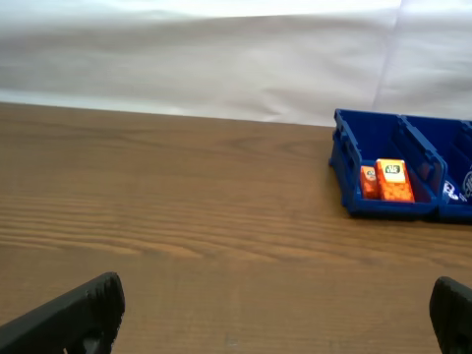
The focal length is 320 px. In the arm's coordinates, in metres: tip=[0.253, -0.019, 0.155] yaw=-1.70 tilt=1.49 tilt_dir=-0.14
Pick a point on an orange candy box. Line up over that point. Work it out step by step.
Orange candy box: at (393, 181)
Going straight down, the gripper lands: below the image
Gap right in the image: about 0.144 m
Gap up in the image: about 0.273 m
Image right, in the arm's axes = (cos(yaw), sin(yaw)) = (cos(-1.70), sin(-1.70)) = (-0.129, -0.992)
Image up, in the arm's axes = (-sin(yaw), cos(yaw)) = (0.992, -0.129)
Move = gap right * image right + gap up * image up = 0.144 * (-0.129, -0.992) + 0.273 * (0.992, -0.129) = (0.252, -0.178) m
New position = tip + move = (0.253, -0.019) + (0.252, -0.178) = (0.505, -0.197) m
Length of the move = sqrt(0.252^2 + (-0.178)^2) = 0.309 m
Lined up before moving (within 0.02 m)? 0.309 >= 0.02, so no
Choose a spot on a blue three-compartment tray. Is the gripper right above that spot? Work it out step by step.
Blue three-compartment tray: at (341, 156)
Going straight down, the gripper lands: below the image
Gap right in the image: about 0.087 m
Gap up in the image: about 0.320 m
Image right, in the arm's axes = (cos(yaw), sin(yaw)) = (cos(-1.70), sin(-1.70)) = (-0.129, -0.992)
Image up, in the arm's axes = (-sin(yaw), cos(yaw)) = (0.992, -0.129)
Move = gap right * image right + gap up * image up = 0.087 * (-0.129, -0.992) + 0.320 * (0.992, -0.129) = (0.306, -0.128) m
New position = tip + move = (0.253, -0.019) + (0.306, -0.128) = (0.559, -0.147) m
Length of the move = sqrt(0.306^2 + (-0.128)^2) = 0.332 m
Lined up (within 0.02 m)? 0.332 >= 0.02, so no
